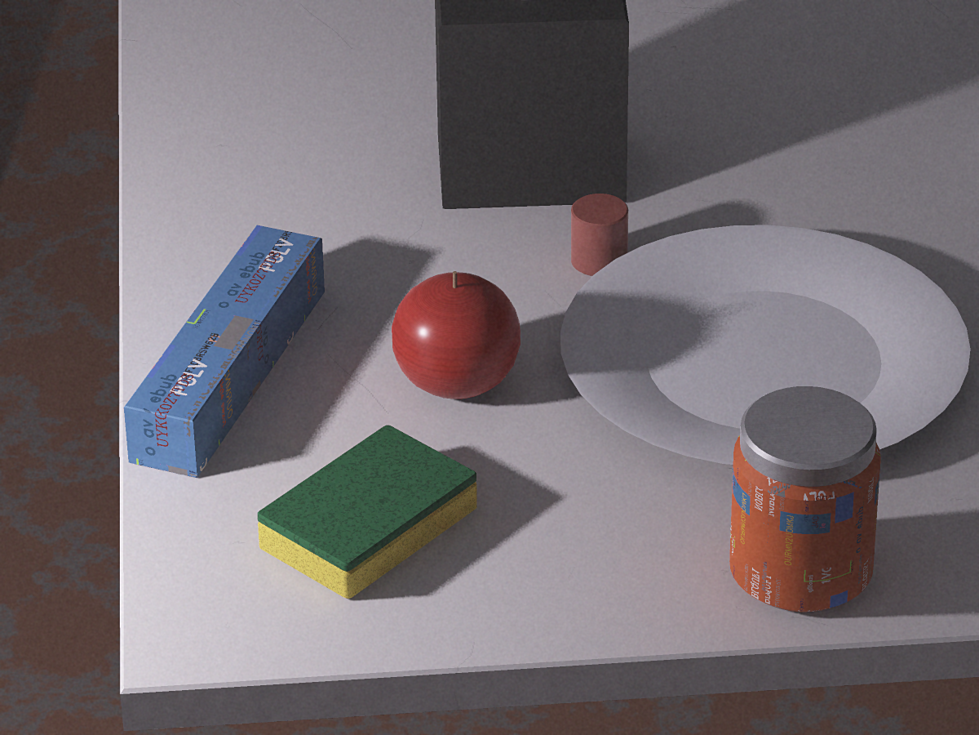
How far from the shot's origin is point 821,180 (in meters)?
2.301

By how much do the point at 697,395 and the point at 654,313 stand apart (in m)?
0.081

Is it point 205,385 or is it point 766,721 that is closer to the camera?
point 205,385

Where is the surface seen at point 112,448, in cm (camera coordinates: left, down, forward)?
(34.1, 7.3, 331.7)

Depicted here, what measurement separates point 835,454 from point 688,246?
332mm

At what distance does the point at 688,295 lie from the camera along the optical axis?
2.193 m

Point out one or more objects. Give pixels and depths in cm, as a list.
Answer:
- plate (759, 334): 216.4 cm
- sponge (367, 510): 200.0 cm

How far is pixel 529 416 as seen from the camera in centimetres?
210.9

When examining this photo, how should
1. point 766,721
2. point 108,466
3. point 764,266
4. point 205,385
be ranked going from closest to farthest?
point 205,385 → point 764,266 → point 766,721 → point 108,466

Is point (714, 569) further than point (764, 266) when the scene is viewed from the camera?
No

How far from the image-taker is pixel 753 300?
219.2 cm

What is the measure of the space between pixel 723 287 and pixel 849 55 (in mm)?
286

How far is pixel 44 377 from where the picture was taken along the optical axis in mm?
3405

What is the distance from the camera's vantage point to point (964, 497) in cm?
204.5

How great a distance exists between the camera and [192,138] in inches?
92.42

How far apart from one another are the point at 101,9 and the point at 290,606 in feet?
6.710

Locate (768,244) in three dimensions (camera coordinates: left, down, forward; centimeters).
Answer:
(-16.9, -7.4, 222.1)

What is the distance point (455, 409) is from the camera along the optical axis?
6.940 feet
